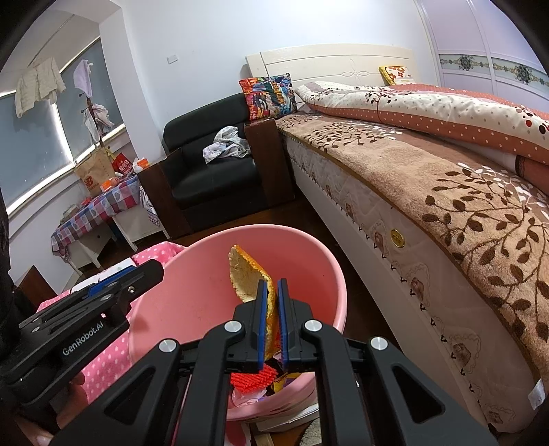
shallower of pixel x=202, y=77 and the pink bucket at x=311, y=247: the pink bucket at x=311, y=247
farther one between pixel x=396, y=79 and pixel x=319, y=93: pixel x=396, y=79
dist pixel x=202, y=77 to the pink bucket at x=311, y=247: 190 cm
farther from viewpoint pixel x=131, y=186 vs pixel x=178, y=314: pixel x=131, y=186
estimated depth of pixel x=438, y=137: 39 cm
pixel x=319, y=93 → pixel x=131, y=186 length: 134 cm
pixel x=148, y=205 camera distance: 118 cm
